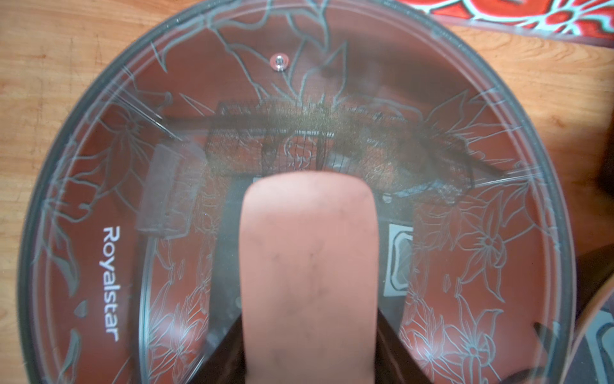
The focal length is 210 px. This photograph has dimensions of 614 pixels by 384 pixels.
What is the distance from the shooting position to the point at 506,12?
0.843ft

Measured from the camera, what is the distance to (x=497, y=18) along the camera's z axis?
25.8cm

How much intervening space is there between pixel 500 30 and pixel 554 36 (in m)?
0.066

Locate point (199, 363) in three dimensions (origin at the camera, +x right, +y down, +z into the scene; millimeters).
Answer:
(-32, 47, 61)

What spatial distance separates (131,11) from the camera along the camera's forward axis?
0.229 metres

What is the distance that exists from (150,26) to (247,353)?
30.4cm

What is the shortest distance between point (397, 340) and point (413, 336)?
143 millimetres

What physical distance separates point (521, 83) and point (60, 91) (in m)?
0.504

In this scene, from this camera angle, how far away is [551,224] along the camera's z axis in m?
0.131

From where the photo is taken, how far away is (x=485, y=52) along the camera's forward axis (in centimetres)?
25.4

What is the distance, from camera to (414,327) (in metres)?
0.185

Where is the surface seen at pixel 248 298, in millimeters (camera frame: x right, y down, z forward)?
(-20, 34, 69)

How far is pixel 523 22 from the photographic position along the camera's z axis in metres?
0.258

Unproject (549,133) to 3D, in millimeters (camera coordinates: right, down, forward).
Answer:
(272, -56, 244)

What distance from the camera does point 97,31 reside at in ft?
0.738

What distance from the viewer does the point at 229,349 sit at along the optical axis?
0.228 ft
